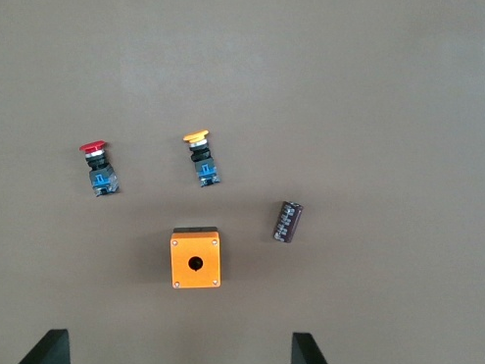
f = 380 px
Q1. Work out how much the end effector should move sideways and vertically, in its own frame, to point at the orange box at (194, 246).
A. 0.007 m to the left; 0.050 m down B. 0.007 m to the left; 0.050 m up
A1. A. 0.007 m to the left; 0.050 m down

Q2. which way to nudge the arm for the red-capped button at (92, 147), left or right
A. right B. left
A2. B. left

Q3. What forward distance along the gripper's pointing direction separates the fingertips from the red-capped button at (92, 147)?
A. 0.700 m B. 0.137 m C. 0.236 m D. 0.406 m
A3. D. 0.406 m

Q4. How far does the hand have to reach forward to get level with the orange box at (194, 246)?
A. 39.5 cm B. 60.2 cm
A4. A. 39.5 cm

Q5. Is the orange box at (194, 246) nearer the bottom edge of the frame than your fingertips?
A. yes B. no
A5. B. no

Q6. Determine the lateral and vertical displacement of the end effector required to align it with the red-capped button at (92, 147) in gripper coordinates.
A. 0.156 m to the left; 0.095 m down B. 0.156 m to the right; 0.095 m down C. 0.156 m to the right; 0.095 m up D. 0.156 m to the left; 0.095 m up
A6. D. 0.156 m to the left; 0.095 m up

